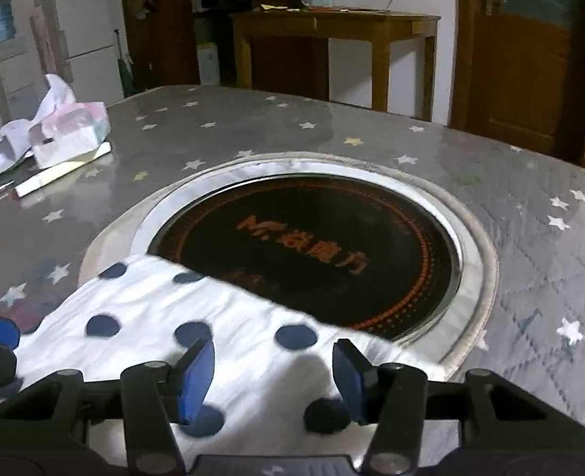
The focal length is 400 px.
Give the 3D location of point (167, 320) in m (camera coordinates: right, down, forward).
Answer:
(-0.067, 0.044, 0.202)

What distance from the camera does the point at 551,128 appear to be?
188.7cm

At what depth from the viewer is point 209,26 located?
362.2cm

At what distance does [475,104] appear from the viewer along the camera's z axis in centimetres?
211.1

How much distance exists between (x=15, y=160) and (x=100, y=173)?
0.162 meters

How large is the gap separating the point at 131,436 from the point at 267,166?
1.237 feet

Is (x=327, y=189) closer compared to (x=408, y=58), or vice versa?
(x=327, y=189)

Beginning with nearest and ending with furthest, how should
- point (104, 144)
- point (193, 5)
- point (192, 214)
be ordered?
point (192, 214) < point (104, 144) < point (193, 5)

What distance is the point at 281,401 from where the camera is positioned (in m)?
0.157

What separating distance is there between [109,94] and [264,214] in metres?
3.406

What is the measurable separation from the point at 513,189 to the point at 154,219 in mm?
359

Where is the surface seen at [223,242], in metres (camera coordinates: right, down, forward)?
(-0.055, 0.003, 0.314)

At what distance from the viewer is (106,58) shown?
293.2 centimetres

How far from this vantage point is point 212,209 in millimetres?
358

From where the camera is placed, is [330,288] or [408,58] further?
[408,58]

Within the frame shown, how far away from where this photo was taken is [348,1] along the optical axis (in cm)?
207.5

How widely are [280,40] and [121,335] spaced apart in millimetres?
2720

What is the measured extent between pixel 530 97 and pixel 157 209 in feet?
7.482

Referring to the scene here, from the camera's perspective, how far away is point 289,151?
0.451 metres

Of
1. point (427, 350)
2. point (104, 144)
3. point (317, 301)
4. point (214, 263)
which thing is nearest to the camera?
point (427, 350)

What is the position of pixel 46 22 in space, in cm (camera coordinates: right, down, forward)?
(-205.9, -186.2, 252.4)

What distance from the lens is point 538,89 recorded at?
6.008ft
